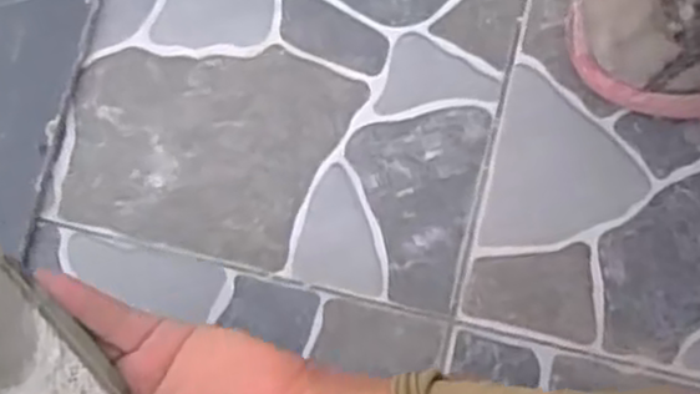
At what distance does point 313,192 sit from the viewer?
0.485 m

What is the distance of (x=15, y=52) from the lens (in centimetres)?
49.8

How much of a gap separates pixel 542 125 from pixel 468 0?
8.0 centimetres

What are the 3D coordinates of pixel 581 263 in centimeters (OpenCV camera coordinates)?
(12.1, 3.5, 47.4)

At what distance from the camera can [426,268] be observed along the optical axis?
0.478 metres

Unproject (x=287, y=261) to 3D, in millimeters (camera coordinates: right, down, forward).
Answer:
(-33, 34, 482)

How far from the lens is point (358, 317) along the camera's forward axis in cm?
47.8

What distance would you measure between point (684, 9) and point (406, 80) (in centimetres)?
14.7

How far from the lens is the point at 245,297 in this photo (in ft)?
1.576

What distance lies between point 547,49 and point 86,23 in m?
0.252

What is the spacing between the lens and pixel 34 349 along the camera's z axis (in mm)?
357

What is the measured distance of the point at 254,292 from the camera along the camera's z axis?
48.1 centimetres

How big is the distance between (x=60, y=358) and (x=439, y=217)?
20.7cm

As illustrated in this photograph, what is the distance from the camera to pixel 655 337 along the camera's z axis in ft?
1.538

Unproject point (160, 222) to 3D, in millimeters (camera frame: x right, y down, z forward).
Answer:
(-100, 13, 486)

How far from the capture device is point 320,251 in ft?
1.585

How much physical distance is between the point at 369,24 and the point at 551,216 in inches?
5.66

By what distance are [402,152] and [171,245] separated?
132 millimetres
